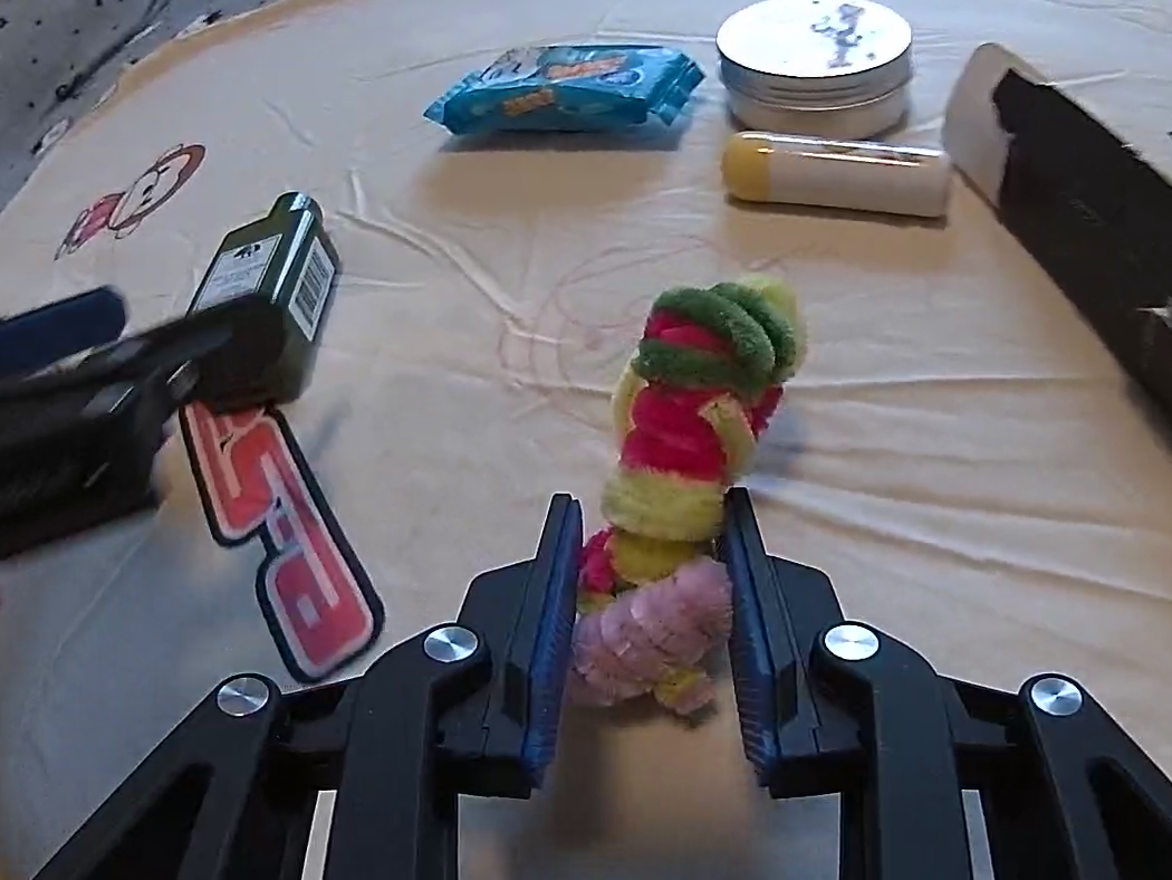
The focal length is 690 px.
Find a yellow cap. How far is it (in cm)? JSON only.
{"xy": [745, 155], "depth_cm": 19.3}
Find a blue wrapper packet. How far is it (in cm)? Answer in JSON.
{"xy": [534, 89], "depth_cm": 22.5}
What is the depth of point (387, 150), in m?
0.27
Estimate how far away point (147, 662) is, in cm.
13.1
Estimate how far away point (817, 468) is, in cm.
14.1
